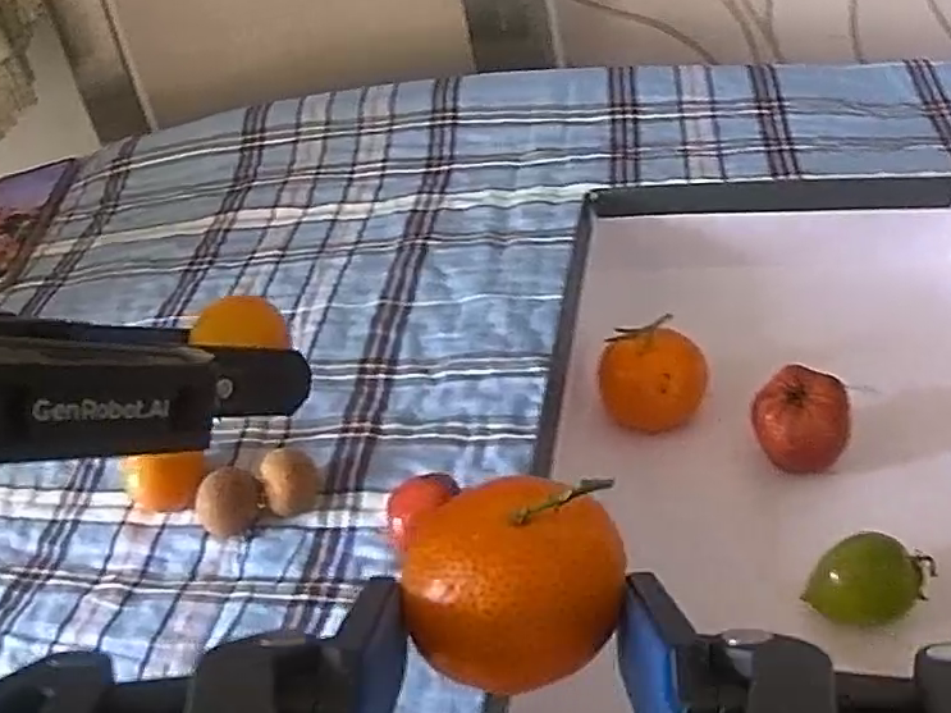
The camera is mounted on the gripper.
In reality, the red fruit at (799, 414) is 3 centimeters wide.
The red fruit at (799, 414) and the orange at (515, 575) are 19 centimeters apart.
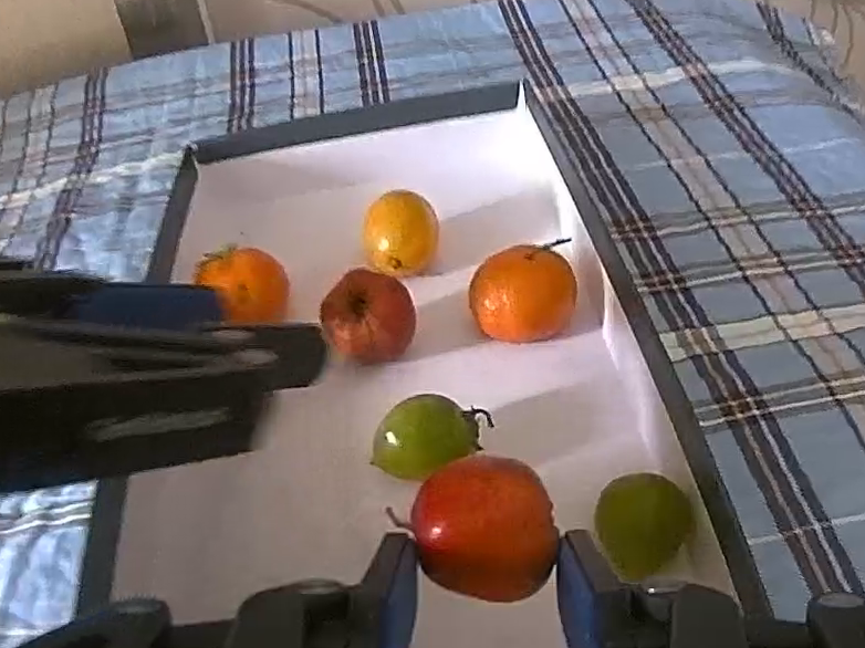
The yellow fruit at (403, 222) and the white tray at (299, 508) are 12 centimeters apart.
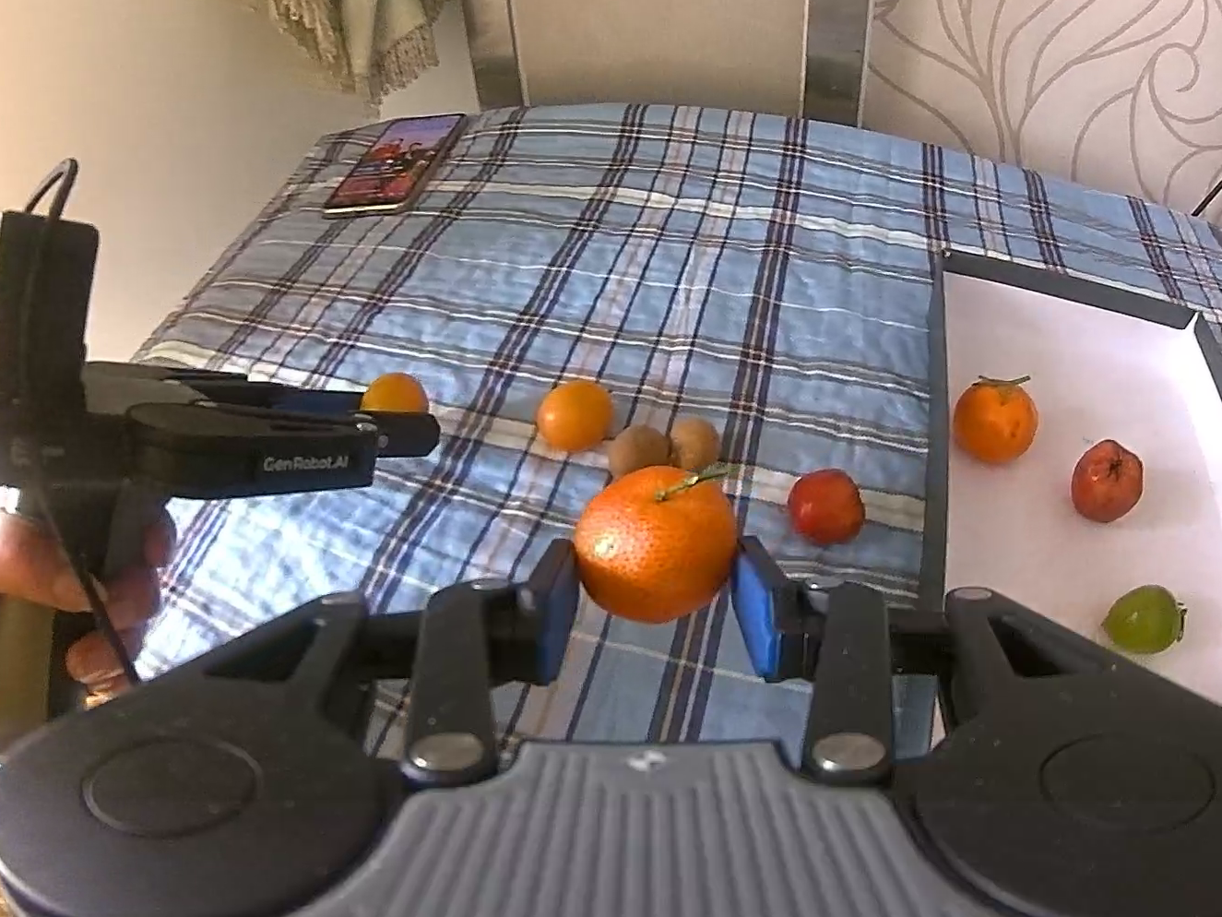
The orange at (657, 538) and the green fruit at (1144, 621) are 20 centimeters apart.
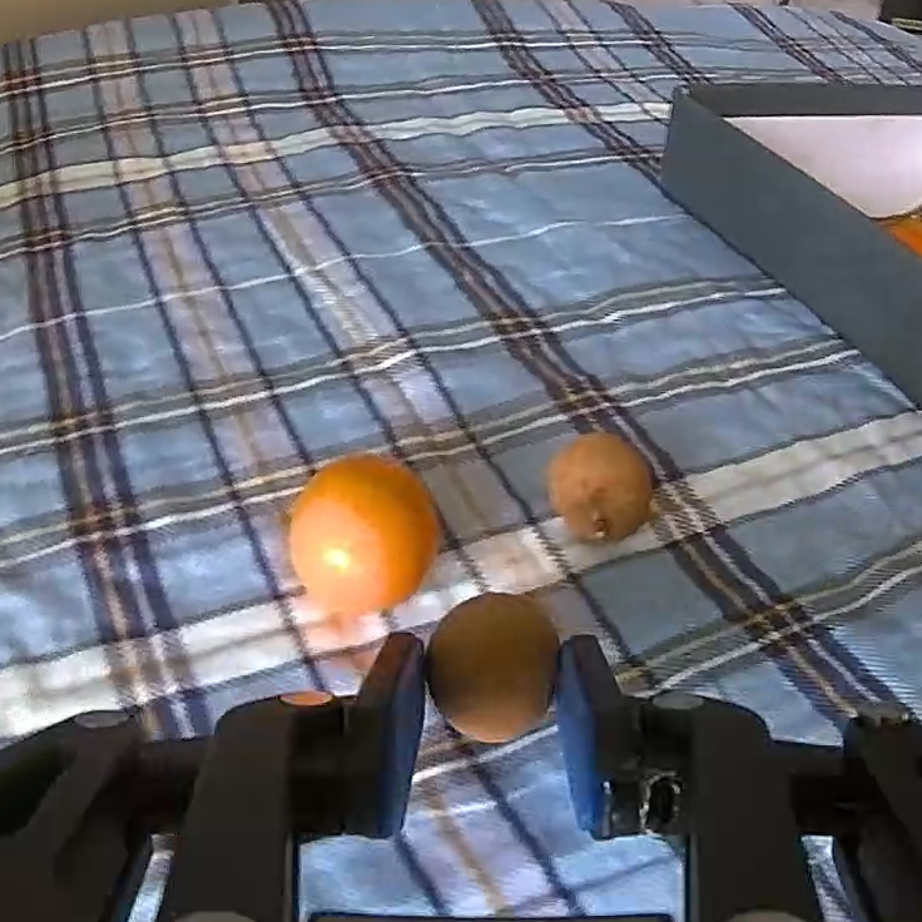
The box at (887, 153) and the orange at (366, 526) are 31 centimeters apart.
